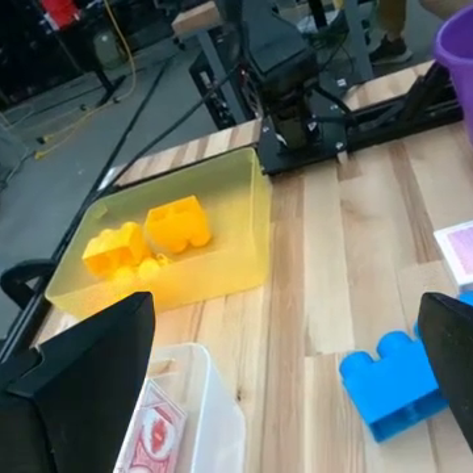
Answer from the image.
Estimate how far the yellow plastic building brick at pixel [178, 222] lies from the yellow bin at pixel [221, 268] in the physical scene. 11.2 cm
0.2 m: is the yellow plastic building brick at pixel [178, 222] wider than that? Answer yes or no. No
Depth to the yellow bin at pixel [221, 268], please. 43.0 cm
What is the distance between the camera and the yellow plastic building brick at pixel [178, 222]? 51.1 cm
